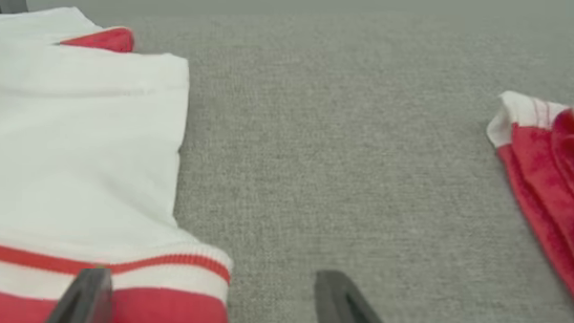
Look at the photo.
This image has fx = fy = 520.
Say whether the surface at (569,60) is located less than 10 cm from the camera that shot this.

No.

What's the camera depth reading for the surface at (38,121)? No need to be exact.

17 cm.

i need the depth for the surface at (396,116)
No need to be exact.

22 cm.

